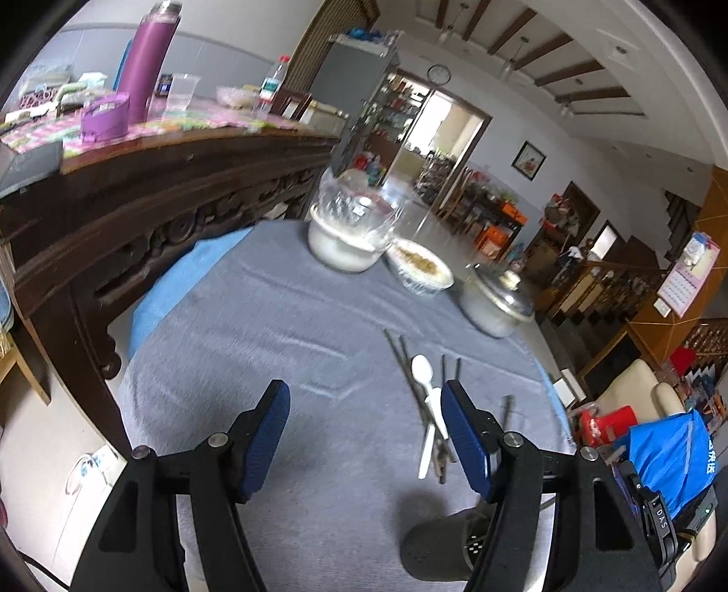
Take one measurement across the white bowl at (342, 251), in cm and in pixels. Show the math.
Physical span ≈ 14.7 cm
Edge pixels: (309, 227), (370, 267)
Span in pixels = √((370 - 309)² + (267 - 227)²) = 73 px
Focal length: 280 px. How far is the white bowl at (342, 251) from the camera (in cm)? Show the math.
Distance = focal length × physical span / span in pixels = 280 × 14.7 / 73 = 56.4 cm
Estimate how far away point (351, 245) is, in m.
0.503
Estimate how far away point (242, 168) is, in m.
0.414
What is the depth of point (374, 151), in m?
3.994
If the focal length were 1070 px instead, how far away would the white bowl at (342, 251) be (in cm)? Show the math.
Distance = focal length × physical span / span in pixels = 1070 × 14.7 / 73 = 215.5 cm
